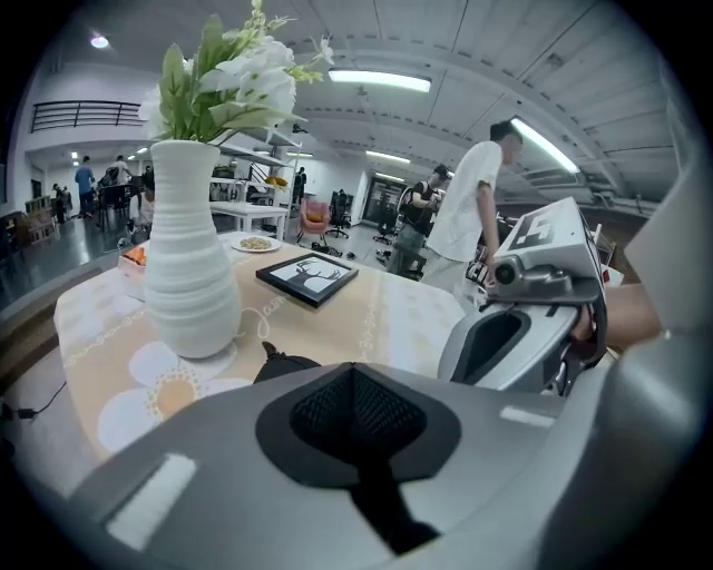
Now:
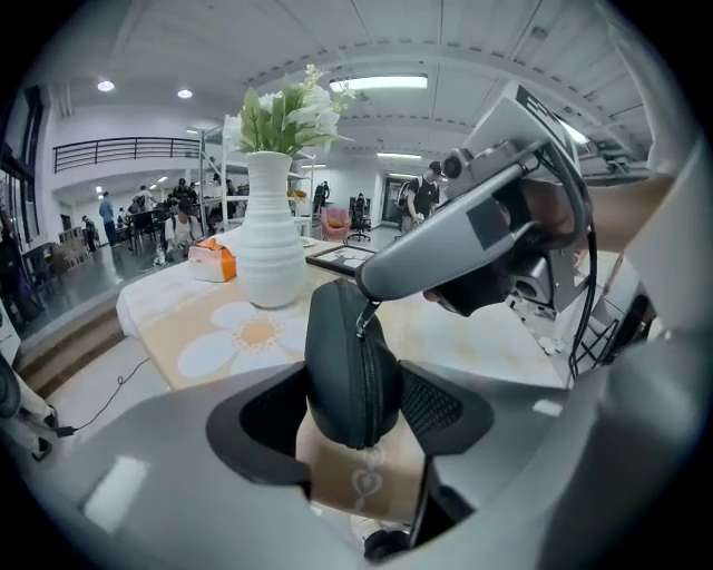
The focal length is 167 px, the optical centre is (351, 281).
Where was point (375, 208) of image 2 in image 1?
[357, 206]
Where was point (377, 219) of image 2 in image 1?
[357, 217]
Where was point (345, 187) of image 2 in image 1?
[330, 181]
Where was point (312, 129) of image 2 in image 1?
[235, 101]
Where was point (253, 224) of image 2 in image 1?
[158, 255]
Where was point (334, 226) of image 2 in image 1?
[313, 220]
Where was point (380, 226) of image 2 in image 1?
[360, 224]
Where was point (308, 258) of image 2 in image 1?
[259, 275]
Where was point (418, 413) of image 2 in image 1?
on the gripper
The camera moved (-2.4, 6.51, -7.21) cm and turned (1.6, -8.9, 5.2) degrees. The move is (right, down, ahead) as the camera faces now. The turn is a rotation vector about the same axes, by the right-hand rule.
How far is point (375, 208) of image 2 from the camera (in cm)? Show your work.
In image 1: (357, 206)
Lens distortion: small
Corrected for the turn = (357, 206) rotated by (-1.6, 8.9, -5.2) degrees = (376, 209)
Shift in x = 376 - 375 = 1 px, too small to triangulate
Estimated depth ≈ 495.8 cm
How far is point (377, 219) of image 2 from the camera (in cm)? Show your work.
In image 1: (357, 217)
Lens distortion: small
Corrected for the turn = (357, 217) rotated by (-1.6, 8.9, -5.2) degrees = (377, 220)
Shift in y = 220 - 219 = 1 px, too small to triangulate
Estimated depth ≈ 508.1 cm
